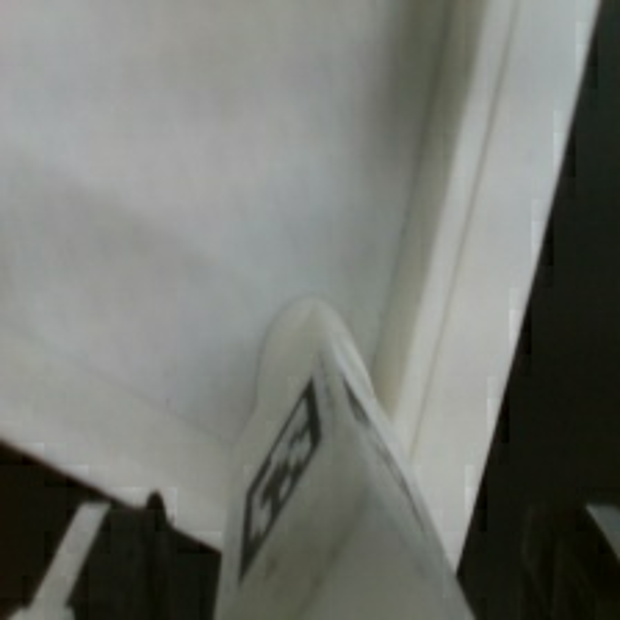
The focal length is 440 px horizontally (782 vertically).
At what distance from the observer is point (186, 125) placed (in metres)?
0.13

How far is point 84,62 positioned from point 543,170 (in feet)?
0.41

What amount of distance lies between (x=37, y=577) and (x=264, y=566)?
111mm

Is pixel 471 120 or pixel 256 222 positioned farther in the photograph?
pixel 256 222

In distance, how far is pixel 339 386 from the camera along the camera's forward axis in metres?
0.08

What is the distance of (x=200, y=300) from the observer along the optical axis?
134mm

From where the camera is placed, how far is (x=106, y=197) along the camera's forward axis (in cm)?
12.8

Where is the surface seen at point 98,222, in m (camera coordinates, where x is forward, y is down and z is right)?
(0.128, -0.014, -0.063)

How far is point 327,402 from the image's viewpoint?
0.08m

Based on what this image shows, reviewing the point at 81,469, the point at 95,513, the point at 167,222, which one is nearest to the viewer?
the point at 95,513

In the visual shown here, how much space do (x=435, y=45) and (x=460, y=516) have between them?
7.8cm

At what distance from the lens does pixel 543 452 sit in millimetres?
157

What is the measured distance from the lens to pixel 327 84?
13.1 cm

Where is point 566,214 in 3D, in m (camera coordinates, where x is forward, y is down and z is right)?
(0.147, -0.017, 0.084)

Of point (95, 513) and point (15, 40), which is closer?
point (95, 513)

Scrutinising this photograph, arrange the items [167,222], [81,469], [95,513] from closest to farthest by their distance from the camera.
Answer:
[95,513]
[81,469]
[167,222]

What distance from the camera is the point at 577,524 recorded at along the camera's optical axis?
7.5cm

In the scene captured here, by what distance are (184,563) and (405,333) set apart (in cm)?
8.5

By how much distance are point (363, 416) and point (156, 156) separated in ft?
0.27

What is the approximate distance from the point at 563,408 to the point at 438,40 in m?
0.09

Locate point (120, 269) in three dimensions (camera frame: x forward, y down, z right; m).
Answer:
(0.130, -0.006, -0.058)

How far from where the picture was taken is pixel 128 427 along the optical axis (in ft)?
0.40
